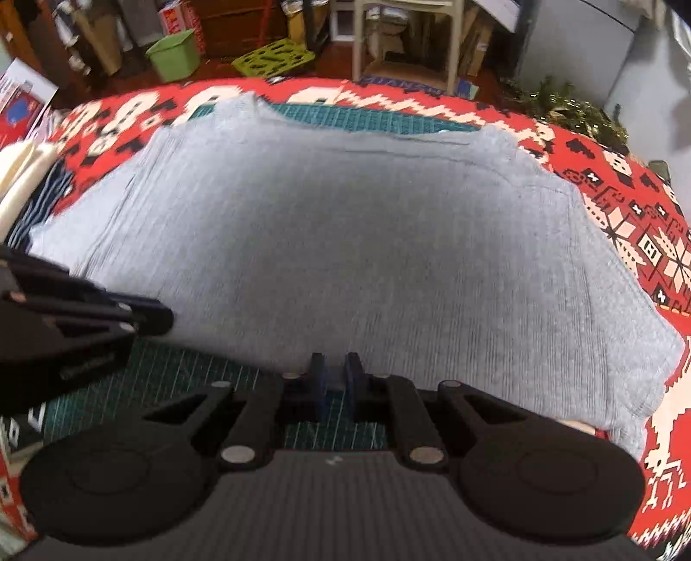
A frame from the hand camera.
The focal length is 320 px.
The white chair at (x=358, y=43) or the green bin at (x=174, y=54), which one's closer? That would be the white chair.
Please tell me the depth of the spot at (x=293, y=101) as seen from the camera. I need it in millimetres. Approximately 294 millimetres.
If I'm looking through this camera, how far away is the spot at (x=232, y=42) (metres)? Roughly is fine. Close to 1.23 metres.
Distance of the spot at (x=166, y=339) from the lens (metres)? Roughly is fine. About 0.18 metres from the camera.
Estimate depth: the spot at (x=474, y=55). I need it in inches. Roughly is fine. About 43 inches.
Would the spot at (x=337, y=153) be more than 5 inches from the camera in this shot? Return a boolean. True
